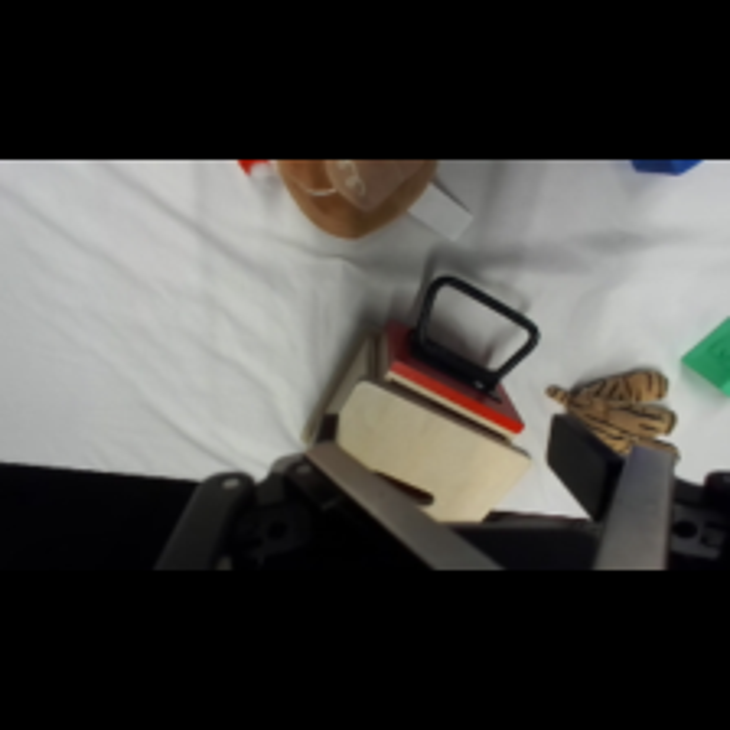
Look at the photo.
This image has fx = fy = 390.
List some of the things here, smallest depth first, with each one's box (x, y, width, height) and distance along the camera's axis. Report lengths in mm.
1. brown plush toy: [277, 160, 160, 78]; 260 mm
2. red object: [385, 323, 140, 114]; 308 mm
3. brown plush toy: [548, 372, 130, 84]; 344 mm

